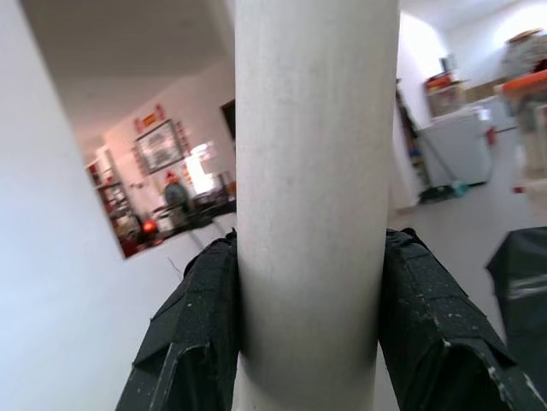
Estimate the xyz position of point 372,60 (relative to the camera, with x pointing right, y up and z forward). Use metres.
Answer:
(0.018, 0.026, 0.065)

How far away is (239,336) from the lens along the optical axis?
0.261ft

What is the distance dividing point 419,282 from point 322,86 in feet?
0.14

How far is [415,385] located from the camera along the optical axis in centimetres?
6.3

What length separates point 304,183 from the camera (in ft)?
0.22

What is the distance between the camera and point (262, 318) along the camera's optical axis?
75 millimetres

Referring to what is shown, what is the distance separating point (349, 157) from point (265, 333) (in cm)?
4.2

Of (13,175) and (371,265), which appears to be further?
(13,175)

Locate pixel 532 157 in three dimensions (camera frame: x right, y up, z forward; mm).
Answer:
(760, 129, 1019)

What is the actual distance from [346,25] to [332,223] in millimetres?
37

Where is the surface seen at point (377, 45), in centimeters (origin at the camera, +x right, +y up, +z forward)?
(1.9, 2.9, 6.5)

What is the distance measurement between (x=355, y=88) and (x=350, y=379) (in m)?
0.06

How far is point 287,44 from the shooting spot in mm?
63

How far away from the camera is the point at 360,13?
6.3 cm

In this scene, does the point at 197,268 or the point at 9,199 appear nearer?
the point at 197,268

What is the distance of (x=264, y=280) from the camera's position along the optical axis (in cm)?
7.4

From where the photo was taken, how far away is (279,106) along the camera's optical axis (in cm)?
6.5

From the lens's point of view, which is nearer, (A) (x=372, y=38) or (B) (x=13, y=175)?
(A) (x=372, y=38)

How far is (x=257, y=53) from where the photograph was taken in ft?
0.22

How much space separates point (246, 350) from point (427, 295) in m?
0.04

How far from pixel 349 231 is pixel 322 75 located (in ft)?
0.10
